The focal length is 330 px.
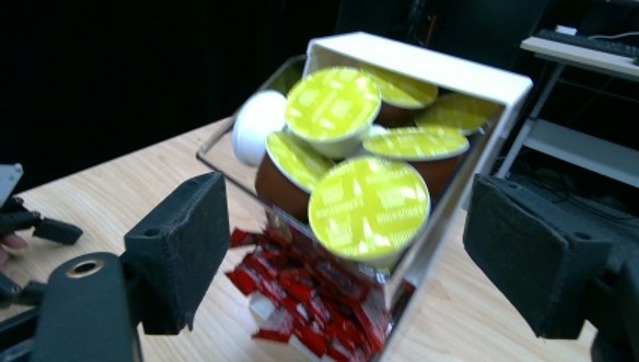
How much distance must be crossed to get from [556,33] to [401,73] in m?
1.483

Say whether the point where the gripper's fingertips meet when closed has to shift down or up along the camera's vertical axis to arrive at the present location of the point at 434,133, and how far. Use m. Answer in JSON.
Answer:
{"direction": "up", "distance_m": 0.031}

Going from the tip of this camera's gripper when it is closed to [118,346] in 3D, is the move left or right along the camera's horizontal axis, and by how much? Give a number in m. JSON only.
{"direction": "left", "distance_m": 0.037}

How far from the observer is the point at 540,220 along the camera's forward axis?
72 mm

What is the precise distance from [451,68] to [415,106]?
0.038 m

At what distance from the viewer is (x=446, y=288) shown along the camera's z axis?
0.376 metres

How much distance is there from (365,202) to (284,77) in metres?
0.119

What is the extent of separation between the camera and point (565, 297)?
0.067 meters

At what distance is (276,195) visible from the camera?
164 mm

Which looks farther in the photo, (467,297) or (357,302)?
(467,297)

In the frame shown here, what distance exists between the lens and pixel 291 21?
1409 mm

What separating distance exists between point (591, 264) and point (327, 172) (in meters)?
0.122

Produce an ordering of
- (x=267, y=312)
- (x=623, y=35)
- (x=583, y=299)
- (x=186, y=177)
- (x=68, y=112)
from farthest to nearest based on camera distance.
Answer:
(x=623, y=35) → (x=68, y=112) → (x=186, y=177) → (x=267, y=312) → (x=583, y=299)

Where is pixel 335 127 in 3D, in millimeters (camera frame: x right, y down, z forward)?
(8, -27, 165)

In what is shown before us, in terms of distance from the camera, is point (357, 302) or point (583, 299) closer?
point (583, 299)

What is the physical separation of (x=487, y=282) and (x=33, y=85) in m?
1.156

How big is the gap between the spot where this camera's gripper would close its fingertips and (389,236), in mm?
32

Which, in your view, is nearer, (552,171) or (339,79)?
(339,79)

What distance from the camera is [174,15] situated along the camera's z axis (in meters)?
1.082

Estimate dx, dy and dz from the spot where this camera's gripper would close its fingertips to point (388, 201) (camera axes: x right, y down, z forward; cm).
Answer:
(2.1, 0.2, 2.9)

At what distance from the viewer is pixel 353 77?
0.181m

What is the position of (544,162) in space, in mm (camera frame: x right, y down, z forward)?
(1247, -102, 1795)

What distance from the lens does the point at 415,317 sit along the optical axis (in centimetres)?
34.3

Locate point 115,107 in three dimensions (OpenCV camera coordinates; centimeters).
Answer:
(-67.2, -24.0, 107.4)

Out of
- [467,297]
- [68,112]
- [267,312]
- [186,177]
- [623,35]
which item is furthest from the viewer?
[623,35]

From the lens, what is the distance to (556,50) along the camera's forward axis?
3.647 feet

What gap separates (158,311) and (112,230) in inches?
15.25
